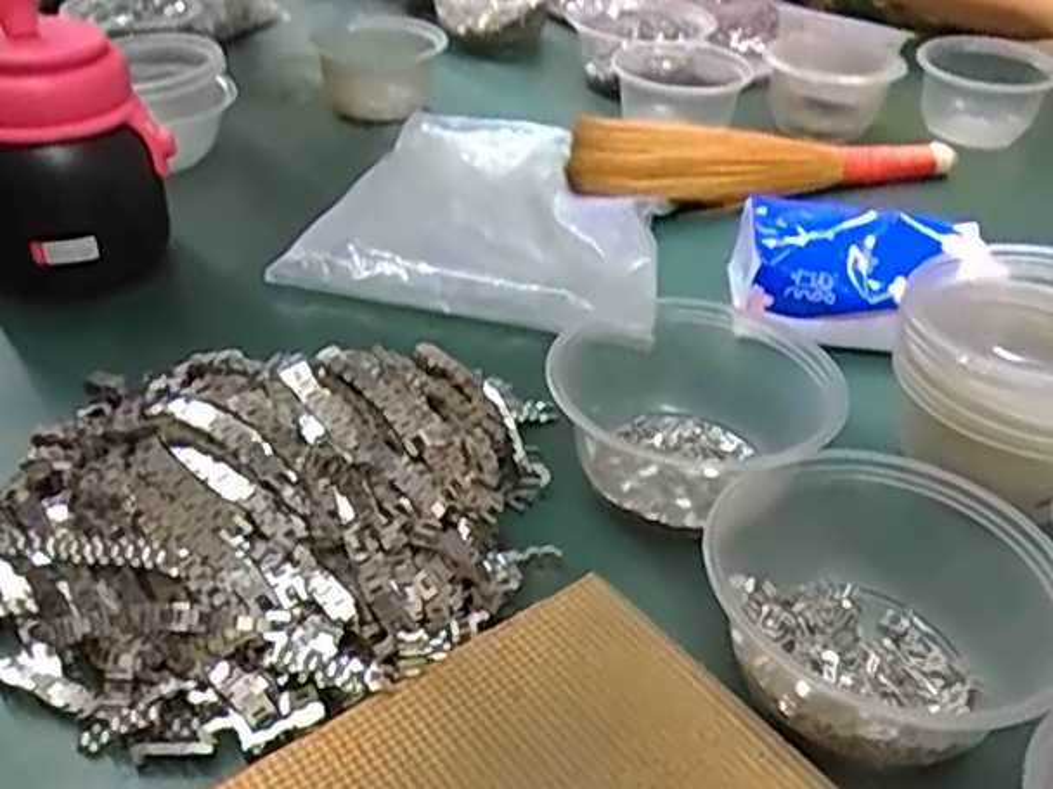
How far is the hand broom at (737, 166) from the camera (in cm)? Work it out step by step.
Edge pixels: (572, 144), (946, 173)
Physical size ≈ 27.7 cm
Size in the image = √((946 - 572)² + (173 - 144)²) = 375 px
Focal length ≈ 1020 px
Distance = focal length · physical size / size in the image = 1020 · 27.7 / 375 = 75.3 cm
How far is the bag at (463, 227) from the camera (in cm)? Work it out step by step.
Edge pixels: (265, 270), (651, 338)
Physical size ≈ 27.2 cm
Size in the image = √((651 - 265)² + (338 - 270)²) = 392 px
Distance = focal length · physical size / size in the image = 1020 · 27.2 / 392 = 70.8 cm
